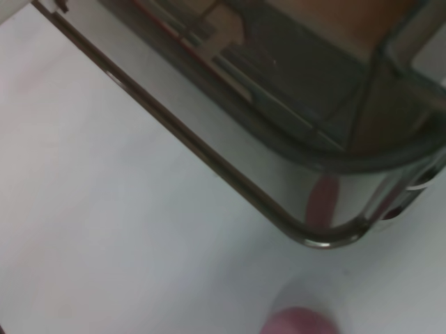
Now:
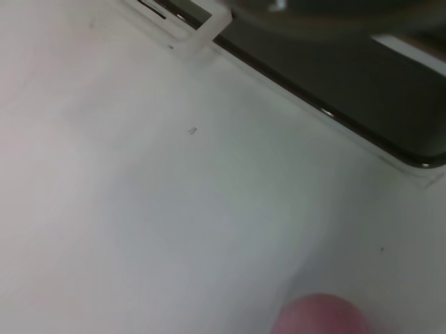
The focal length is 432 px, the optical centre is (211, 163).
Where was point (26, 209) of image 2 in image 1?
[87, 224]
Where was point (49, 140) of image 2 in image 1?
[105, 171]
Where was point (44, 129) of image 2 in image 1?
[100, 163]
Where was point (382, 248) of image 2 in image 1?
[346, 271]
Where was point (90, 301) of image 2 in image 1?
[136, 296]
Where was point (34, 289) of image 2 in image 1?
[94, 284]
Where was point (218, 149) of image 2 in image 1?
[234, 190]
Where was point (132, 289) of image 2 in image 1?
[167, 289]
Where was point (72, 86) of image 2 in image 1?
[123, 130]
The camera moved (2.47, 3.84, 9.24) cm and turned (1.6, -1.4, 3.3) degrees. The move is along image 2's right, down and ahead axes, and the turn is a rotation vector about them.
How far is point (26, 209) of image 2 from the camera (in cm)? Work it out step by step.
Same point in image 1: (87, 224)
Lens distortion: small
With the camera's turn undone = (87, 224) rotated by (-1.6, 1.4, -3.3) degrees = (102, 243)
Parallax in x = 102 − 26 = 76 px
Pixels from centre = 102 − 211 = -109 px
Depth = (focal length × move right − pixels from centre × move ahead) / parallax = (432 × 2.47 − (-109) × 9.24) / 76 = (1067.04 − (-1007.16)) / 76 = 2074.2 / 76 = 27.3 cm
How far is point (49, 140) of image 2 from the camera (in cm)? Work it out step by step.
Same point in image 1: (105, 171)
Lens distortion: small
With the camera's turn undone = (105, 171) rotated by (-1.6, 1.4, -3.3) degrees = (117, 189)
Parallax in x = 117 − 49 = 68 px
Pixels from centre = 117 − 211 = -94 px
Depth = (focal length × move right − pixels from centre × move ahead) / parallax = (432 × 2.47 − (-94) × 9.24) / 68 = (1067.04 − (-868.56)) / 68 = 1935.6 / 68 = 28.5 cm
